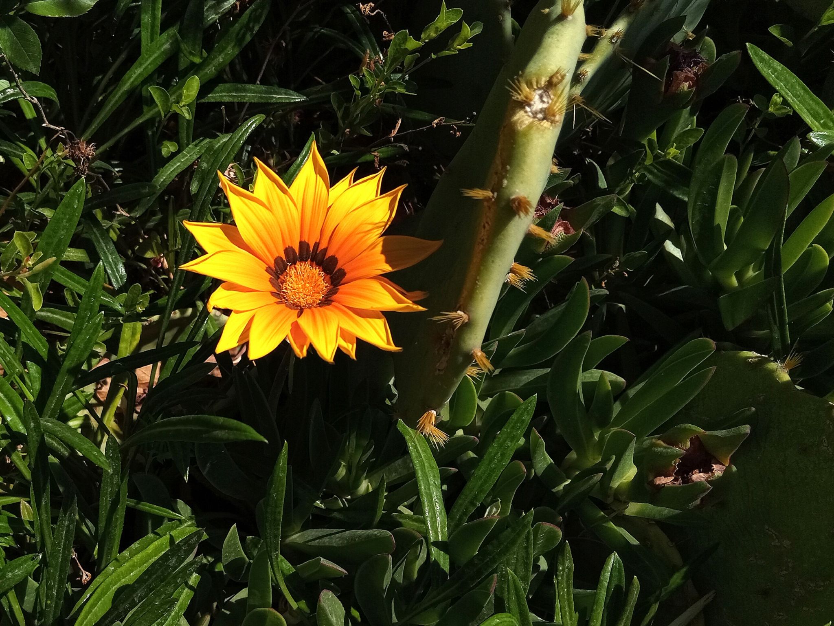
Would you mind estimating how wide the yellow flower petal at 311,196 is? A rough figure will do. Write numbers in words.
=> one centimetre
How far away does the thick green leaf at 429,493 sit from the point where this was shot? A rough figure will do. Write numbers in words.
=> thirty-five centimetres
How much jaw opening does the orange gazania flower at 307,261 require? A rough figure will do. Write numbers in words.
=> eight centimetres
